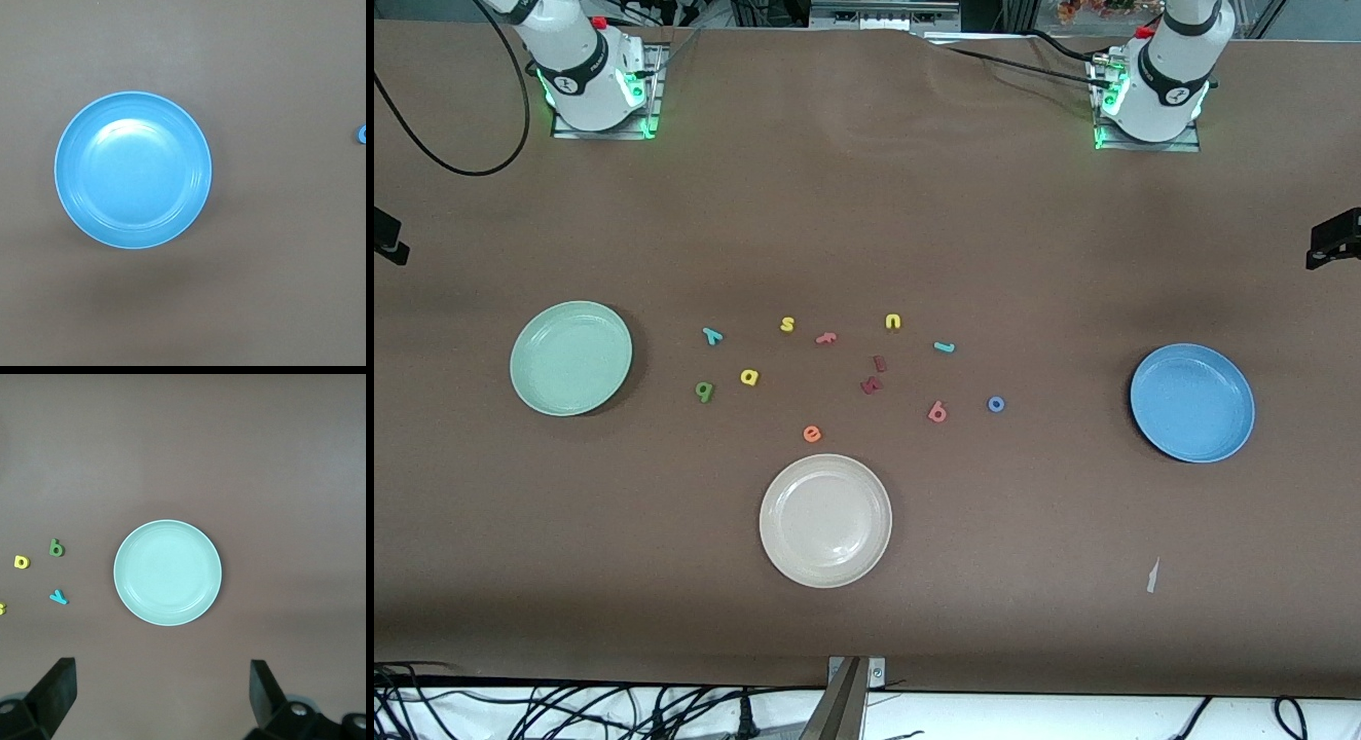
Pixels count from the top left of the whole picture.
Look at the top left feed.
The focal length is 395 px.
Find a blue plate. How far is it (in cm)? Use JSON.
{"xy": [133, 171], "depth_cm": 51.0}
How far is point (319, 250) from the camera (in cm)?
55.2
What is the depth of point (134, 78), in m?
0.489
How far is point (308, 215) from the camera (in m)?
0.539
